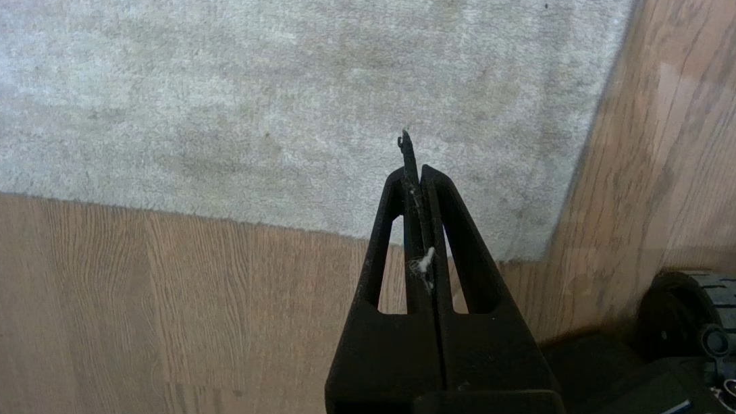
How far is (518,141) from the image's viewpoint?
454 millimetres

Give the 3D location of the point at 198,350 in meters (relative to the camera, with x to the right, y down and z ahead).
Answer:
(-0.233, 0.197, 0.617)

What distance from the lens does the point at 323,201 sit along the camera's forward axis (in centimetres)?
50.1

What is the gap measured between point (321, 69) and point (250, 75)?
0.237 feet

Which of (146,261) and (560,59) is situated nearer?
(560,59)

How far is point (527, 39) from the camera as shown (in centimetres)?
41.7

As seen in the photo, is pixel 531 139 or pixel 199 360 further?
pixel 199 360

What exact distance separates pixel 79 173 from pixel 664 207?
67.0 centimetres

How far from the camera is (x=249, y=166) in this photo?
1.609ft

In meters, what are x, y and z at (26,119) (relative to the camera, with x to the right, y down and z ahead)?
(-0.374, -0.096, 0.491)

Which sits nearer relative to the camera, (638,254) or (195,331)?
(638,254)

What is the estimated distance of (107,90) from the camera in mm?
468

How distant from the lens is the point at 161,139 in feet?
1.59

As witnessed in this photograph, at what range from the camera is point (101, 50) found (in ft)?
1.48

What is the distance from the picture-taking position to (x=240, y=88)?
0.46 m

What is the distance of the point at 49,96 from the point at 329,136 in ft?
1.00

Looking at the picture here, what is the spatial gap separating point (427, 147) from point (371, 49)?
0.376ft

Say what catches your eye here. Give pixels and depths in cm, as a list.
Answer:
- rug [252,88]: 45.5 cm
